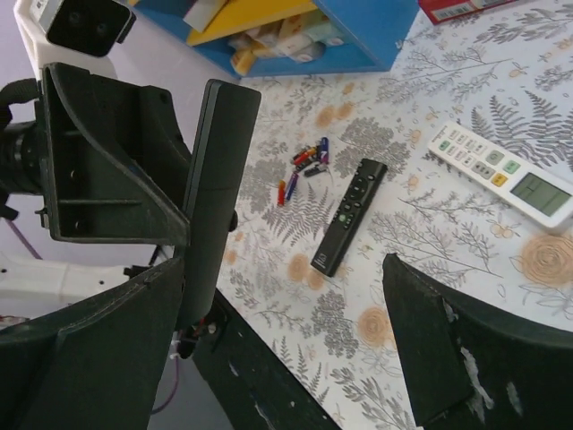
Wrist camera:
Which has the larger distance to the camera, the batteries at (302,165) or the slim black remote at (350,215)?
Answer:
Comparing the batteries at (302,165) with the slim black remote at (350,215), the object at greater depth is the batteries.
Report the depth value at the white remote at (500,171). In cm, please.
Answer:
The z-distance from the camera to the white remote at (500,171) is 30.3 cm.
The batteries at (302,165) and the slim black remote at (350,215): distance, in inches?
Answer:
Going straight from the batteries at (302,165) to the slim black remote at (350,215) covers 6.0 in.
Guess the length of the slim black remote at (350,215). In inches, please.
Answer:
From one end to the other, the slim black remote at (350,215) is roughly 5.8 in.
